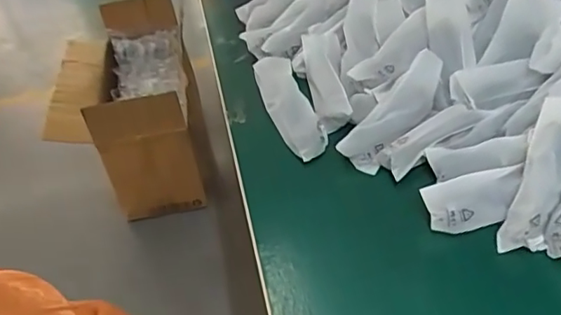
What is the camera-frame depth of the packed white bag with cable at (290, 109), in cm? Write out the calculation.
Edges: (264, 58), (315, 157)
Real size parallel to the image plane ~ 12.7 cm
Size in the image = sqrt((315 - 264)**2 + (157 - 58)**2) = 111 px
Focal length ~ 560 px
Depth = focal length * real size / size in the image = 560 * 12.7 / 111 = 64.1 cm
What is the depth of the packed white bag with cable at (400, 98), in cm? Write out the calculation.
Edges: (439, 58), (349, 158)
Real size parallel to the image plane ~ 14.2 cm
Size in the image = sqrt((439 - 349)**2 + (158 - 58)**2) = 135 px
Depth = focal length * real size / size in the image = 560 * 14.2 / 135 = 58.9 cm
